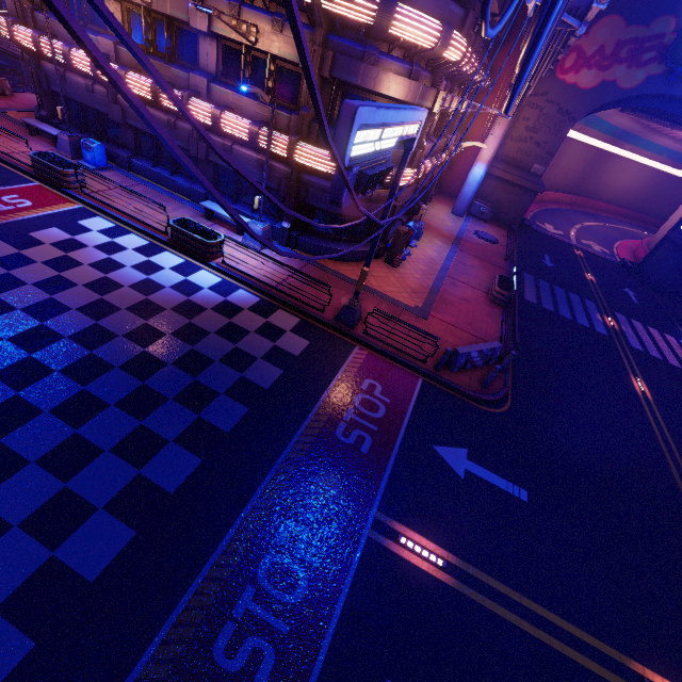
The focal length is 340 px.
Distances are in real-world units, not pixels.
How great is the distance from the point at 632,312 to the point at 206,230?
1095 inches

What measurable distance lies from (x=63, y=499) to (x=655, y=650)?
1310 cm

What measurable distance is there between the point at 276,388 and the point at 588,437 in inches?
450

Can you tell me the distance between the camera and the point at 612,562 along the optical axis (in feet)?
29.4

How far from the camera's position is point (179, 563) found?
6477 mm

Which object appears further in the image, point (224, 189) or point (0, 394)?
point (224, 189)

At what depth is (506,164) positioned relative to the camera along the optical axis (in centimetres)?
2953

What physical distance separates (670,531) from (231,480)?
12.9 metres

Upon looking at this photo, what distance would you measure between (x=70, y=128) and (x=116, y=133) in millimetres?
2864

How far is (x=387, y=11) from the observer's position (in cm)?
1073

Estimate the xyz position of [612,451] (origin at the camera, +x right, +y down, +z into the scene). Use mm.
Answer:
(9749, 3965, 12258)

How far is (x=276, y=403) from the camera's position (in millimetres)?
9852

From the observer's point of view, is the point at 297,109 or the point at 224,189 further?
the point at 224,189

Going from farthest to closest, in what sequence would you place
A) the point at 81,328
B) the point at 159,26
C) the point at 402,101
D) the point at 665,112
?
the point at 665,112 → the point at 159,26 → the point at 402,101 → the point at 81,328

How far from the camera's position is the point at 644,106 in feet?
86.5

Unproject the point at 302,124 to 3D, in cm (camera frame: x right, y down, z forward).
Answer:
(-154, -858, 1349)

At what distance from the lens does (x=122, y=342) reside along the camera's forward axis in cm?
998

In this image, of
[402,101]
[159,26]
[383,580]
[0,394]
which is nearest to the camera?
[383,580]

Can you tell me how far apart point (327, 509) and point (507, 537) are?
4724mm

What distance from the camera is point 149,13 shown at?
1433cm

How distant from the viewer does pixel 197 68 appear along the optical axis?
1479 centimetres

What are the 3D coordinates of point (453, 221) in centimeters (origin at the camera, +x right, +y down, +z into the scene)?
(926, -988, 2809)

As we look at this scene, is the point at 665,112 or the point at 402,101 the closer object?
the point at 402,101
